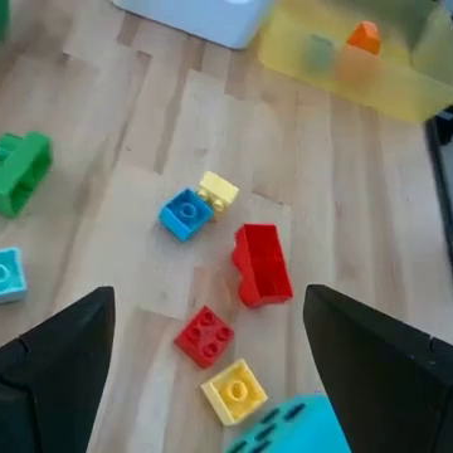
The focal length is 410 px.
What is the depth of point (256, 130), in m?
0.439
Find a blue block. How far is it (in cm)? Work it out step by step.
Location: (186, 213)
Opposite edges: (169, 229), (200, 198)
Apparent size = √((200 - 169)² + (229 - 198)²) = 44 px
Physical size ≈ 3.8 cm
Depth = focal length · physical size / apparent size = 410 · 3.8 / 44 = 35.4 cm
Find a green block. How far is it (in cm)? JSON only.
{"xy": [4, 180], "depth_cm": 29.5}
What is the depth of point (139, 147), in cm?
38.4
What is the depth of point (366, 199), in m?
0.437
